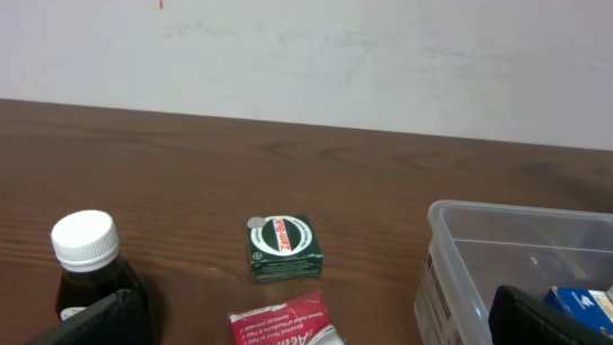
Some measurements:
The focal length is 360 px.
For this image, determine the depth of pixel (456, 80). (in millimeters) 579
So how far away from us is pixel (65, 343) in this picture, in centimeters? 7.3
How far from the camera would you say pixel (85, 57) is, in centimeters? 56.1
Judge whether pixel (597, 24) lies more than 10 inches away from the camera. yep
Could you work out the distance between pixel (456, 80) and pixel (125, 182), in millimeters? 504
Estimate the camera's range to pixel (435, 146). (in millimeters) 595
